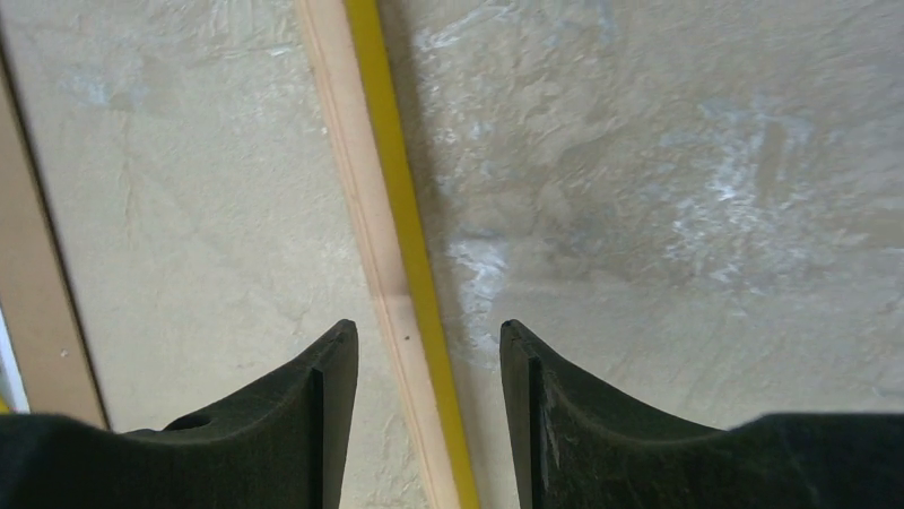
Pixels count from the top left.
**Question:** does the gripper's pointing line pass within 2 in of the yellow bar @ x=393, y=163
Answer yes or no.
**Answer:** yes

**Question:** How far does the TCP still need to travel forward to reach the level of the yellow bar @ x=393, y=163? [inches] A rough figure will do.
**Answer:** 2

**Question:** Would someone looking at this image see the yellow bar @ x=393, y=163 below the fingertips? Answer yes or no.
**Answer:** no

